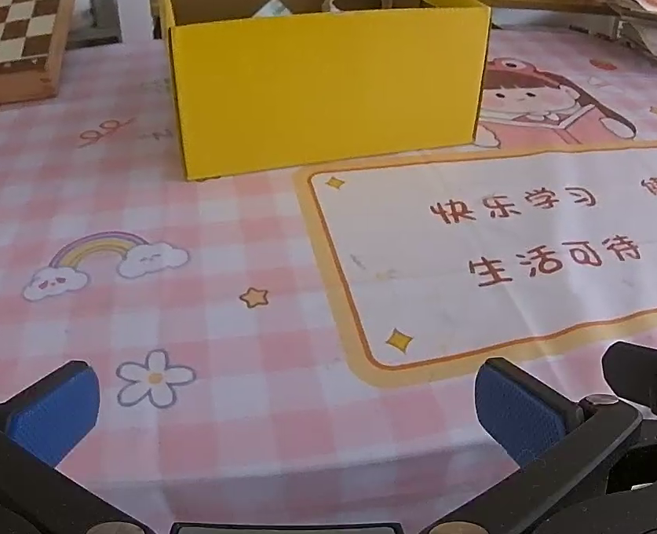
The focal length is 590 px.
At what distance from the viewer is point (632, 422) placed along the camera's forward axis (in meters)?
0.085

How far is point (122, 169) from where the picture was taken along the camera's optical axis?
435 millimetres

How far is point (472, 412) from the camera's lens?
273 millimetres

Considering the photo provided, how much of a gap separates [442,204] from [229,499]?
0.250 meters

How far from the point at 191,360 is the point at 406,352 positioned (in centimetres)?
11.1

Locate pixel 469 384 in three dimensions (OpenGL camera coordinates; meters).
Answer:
(0.071, -0.059, -0.286)

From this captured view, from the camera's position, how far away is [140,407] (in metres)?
0.267

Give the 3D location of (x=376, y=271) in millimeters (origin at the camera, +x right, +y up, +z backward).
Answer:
(29, -3, -351)

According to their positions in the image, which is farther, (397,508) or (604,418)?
(397,508)

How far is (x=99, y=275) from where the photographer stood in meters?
0.339

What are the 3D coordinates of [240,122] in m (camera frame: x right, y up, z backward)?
(-0.062, 0.102, -0.402)

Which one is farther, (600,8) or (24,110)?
(600,8)

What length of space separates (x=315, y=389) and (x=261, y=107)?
21.1 centimetres

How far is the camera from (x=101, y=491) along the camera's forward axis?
23.6 centimetres

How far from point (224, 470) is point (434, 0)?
1.368ft

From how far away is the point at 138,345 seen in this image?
0.299 metres

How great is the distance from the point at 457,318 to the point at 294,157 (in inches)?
7.29

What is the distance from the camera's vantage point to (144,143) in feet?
1.526

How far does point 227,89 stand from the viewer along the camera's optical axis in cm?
38.3

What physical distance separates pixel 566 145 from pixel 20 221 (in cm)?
45.2

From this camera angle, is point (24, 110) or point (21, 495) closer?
point (21, 495)

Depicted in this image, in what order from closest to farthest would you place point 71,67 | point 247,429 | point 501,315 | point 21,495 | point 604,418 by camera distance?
point 21,495 < point 604,418 < point 247,429 < point 501,315 < point 71,67

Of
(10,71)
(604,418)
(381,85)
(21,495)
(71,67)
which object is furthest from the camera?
(71,67)
